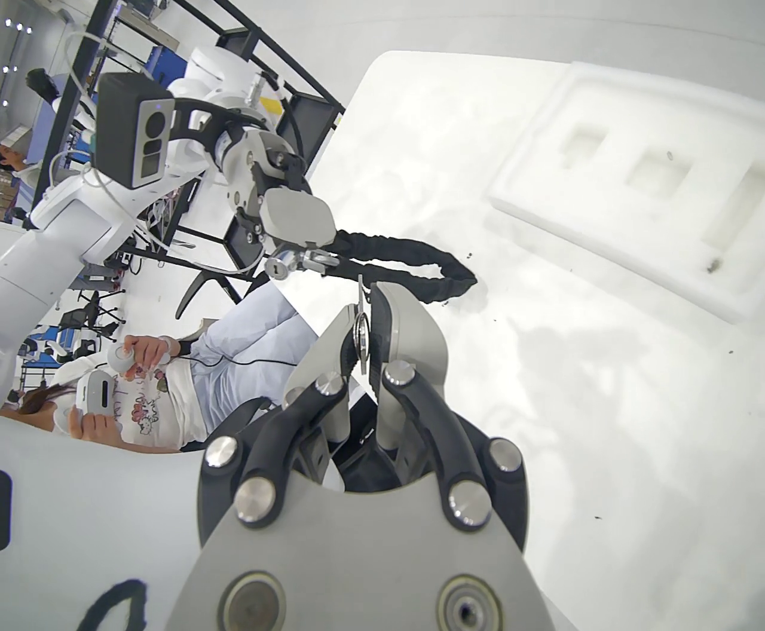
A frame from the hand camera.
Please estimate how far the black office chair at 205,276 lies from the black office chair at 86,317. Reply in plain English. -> Estimated: 350.7 centimetres.
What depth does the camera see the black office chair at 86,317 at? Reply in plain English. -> Approximately 313.0 centimetres.
